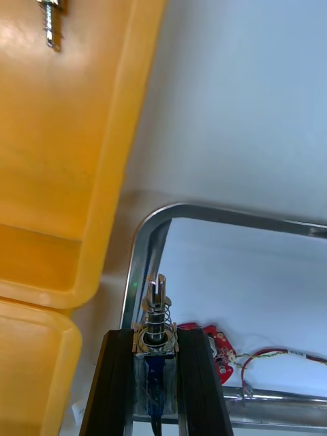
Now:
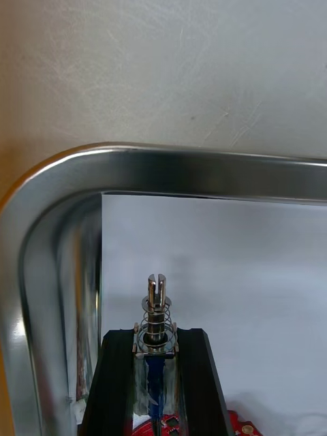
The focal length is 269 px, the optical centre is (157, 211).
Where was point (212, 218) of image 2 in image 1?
[213, 228]
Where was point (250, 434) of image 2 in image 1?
[220, 338]
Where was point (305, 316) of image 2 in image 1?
[252, 279]
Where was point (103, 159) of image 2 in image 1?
[181, 207]
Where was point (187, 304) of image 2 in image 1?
[197, 267]
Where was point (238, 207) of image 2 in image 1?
[225, 225]
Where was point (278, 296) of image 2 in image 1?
[240, 267]
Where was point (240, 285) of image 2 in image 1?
[222, 260]
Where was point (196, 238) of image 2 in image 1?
[205, 237]
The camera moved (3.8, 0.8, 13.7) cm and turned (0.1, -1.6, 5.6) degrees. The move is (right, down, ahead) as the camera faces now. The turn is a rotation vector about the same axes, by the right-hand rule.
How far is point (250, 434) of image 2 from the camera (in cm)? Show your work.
Match in image 1: (220, 338)
Lens distortion: too large to triangulate
Estimated depth ≈ 14.1 cm
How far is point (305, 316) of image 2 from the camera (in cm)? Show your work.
Match in image 1: (252, 279)
Lens distortion: small
With the camera's turn undone = (252, 279) rotated by (-0.1, 1.6, -5.6) degrees = (267, 270)
Shift in y = 270 - 316 = -46 px
Pixels from centre = 270 - 211 = 59 px
Depth = (focal length · move down - pixels from centre · move ahead) / shift = (269 · 0.8 - 59 · 13.7) / (-46) = (215.2 - 808.3) / (-46) = -593.1 / (-46) = 12.9 cm
